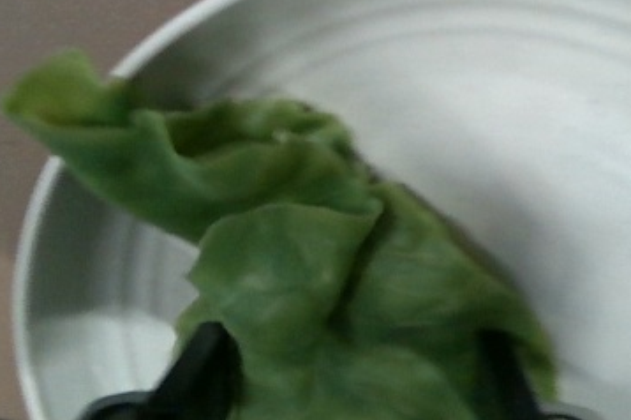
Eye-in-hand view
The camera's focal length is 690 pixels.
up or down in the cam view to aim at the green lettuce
Up
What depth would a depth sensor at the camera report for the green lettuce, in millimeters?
Roughly 141mm
